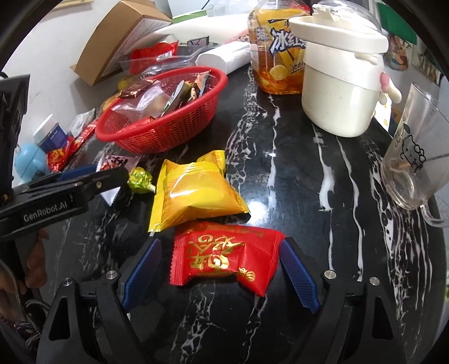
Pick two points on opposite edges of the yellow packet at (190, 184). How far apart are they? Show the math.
True size ~ 4.3 cm
Endpoints: (186, 164), (198, 218)
Size in the image = sqrt((198 - 186)**2 + (218 - 164)**2) = 55 px
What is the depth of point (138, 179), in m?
0.152
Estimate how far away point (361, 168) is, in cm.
14.0
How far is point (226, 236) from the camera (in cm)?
11.1
